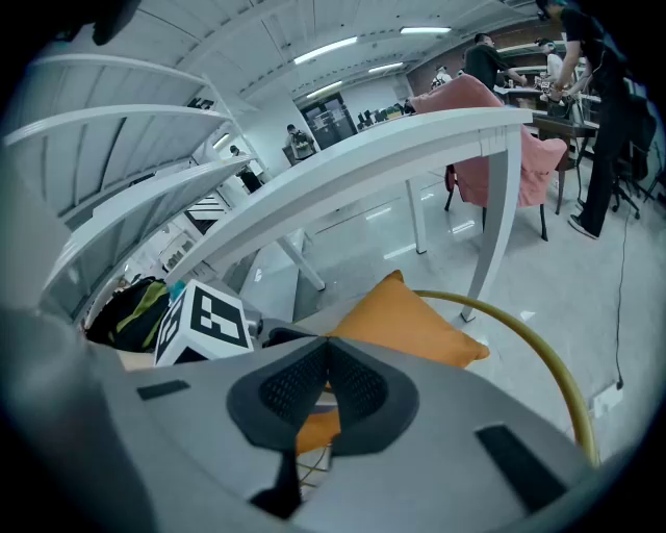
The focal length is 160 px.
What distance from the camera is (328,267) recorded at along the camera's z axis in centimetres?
121.2

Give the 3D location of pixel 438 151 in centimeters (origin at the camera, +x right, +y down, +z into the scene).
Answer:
(14.6, -15.0, 16.4)

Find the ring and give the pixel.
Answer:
(551, 363)

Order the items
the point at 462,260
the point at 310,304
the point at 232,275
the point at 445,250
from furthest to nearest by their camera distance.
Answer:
the point at 232,275 > the point at 310,304 > the point at 445,250 > the point at 462,260

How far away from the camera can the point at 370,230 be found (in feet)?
4.25

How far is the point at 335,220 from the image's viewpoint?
174.0 cm

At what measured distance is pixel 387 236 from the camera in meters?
1.14

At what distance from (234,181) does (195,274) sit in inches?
63.47

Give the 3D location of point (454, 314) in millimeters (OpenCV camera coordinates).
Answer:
(527, 234, 557)

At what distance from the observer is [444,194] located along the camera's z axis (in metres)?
1.18

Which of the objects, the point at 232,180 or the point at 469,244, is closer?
the point at 469,244

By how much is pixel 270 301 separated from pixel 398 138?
1.10m

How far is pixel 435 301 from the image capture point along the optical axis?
646 millimetres

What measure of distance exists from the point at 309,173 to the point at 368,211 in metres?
1.49

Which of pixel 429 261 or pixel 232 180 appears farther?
pixel 232 180

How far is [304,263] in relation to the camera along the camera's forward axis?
36.77 inches

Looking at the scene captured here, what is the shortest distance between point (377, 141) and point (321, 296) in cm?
97.1

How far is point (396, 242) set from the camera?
1.06 m

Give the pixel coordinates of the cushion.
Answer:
(401, 319)
